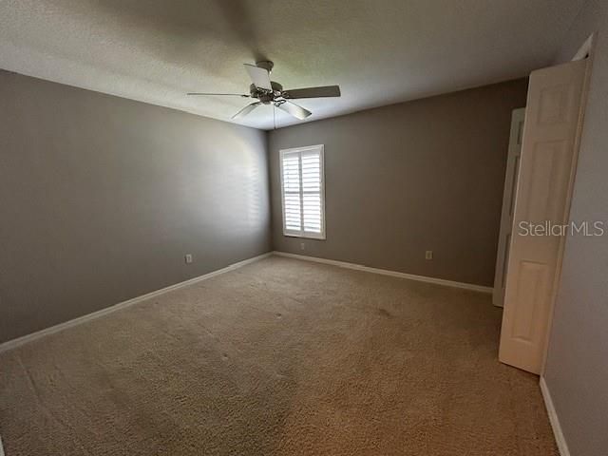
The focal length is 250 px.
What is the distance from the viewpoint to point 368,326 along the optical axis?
246 cm

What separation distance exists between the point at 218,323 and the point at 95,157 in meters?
2.27

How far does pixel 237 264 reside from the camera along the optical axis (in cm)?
443

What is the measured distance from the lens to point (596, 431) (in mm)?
993

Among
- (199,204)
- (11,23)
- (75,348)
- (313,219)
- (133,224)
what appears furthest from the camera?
(313,219)

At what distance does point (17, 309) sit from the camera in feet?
7.61

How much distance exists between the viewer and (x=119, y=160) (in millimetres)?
2900

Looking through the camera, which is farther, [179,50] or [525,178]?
[179,50]

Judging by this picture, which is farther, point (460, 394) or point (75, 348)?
point (75, 348)

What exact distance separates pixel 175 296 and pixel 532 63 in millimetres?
4688

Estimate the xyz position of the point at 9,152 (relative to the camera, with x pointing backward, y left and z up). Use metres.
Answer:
(-2.23, 2.65, 0.68)

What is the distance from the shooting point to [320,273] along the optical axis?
4008 millimetres

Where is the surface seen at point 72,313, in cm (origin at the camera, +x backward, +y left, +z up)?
(-264, 247, -92)

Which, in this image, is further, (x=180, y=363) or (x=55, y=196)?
(x=55, y=196)

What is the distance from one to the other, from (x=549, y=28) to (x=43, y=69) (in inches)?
162

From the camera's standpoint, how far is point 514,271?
1.78 m

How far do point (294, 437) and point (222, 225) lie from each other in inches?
129

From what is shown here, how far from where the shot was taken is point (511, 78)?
2.66m

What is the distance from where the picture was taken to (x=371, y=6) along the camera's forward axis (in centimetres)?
152

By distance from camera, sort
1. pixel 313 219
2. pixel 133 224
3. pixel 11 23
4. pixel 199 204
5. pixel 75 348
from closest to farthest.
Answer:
pixel 11 23 → pixel 75 348 → pixel 133 224 → pixel 199 204 → pixel 313 219

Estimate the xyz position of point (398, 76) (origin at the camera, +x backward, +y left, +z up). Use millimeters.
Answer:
(-2541, -973, 1560)

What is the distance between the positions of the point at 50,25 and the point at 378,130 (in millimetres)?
3399

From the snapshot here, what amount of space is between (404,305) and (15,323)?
389 centimetres
